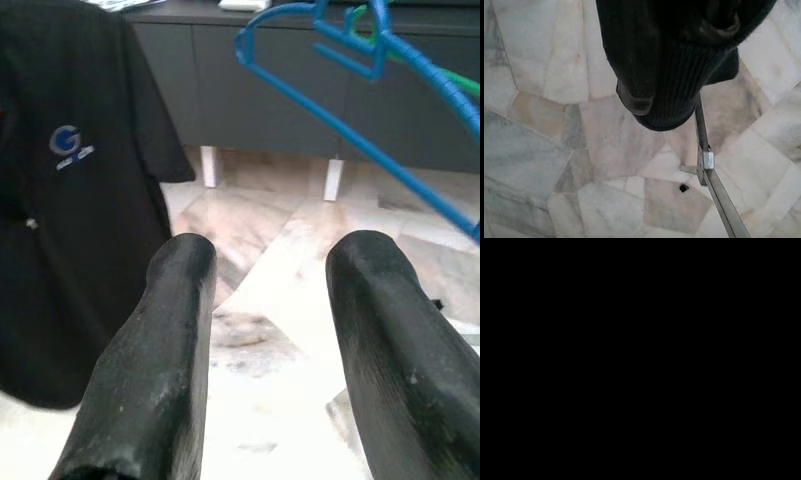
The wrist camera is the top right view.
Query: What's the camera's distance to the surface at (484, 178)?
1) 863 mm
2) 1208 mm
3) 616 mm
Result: 1
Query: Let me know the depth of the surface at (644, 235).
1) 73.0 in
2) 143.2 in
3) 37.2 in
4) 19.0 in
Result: 3
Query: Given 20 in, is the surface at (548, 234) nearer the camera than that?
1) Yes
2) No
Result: 2
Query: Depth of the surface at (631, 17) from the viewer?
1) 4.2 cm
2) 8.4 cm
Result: 2
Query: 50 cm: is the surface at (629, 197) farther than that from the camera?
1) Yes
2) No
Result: 1
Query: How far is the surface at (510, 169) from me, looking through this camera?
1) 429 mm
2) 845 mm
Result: 2
